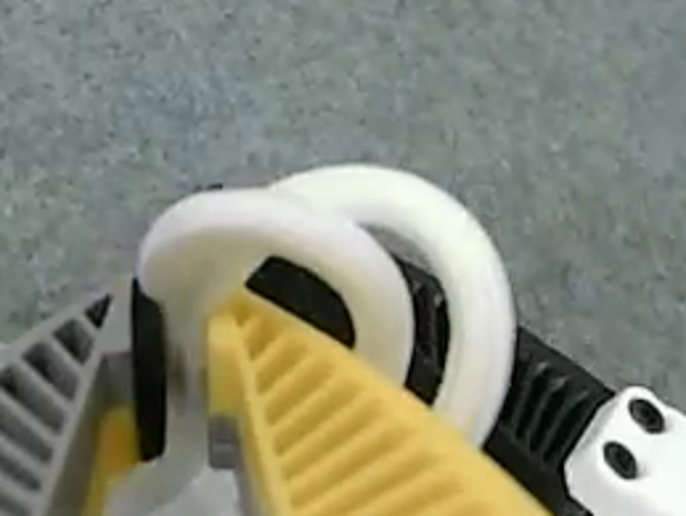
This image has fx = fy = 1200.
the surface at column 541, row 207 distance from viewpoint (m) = 0.59
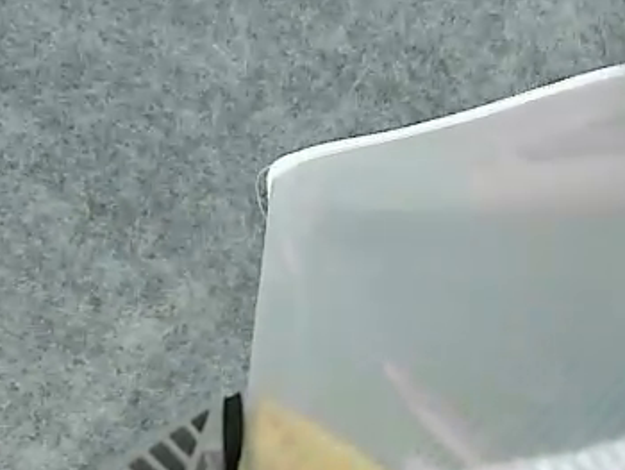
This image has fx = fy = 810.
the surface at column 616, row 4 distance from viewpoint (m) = 0.27
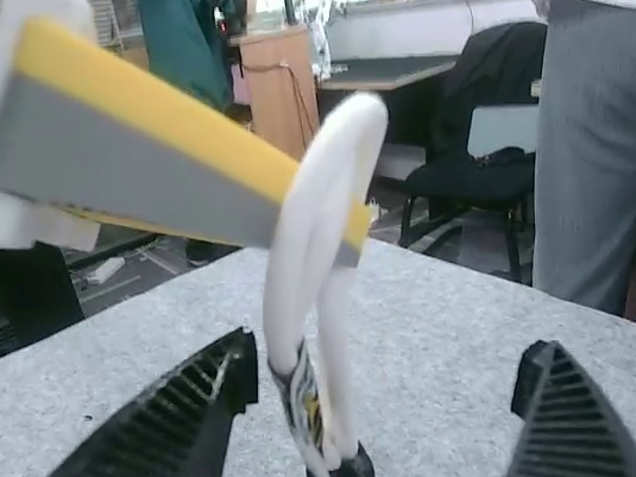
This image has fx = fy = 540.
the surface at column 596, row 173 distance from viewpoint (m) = 0.83
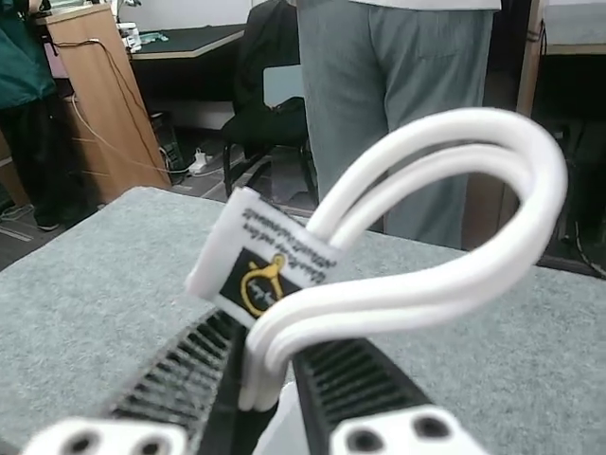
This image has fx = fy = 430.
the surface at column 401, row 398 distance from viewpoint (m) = 0.09
